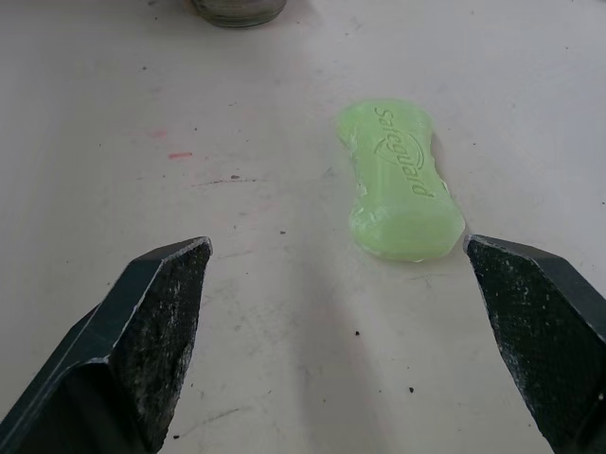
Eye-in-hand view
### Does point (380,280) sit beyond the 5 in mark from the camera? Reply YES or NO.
YES

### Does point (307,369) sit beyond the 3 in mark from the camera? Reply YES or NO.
YES

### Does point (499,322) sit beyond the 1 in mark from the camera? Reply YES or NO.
YES

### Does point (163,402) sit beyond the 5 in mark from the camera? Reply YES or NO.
NO

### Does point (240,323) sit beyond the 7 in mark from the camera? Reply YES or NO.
NO

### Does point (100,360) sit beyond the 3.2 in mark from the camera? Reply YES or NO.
NO

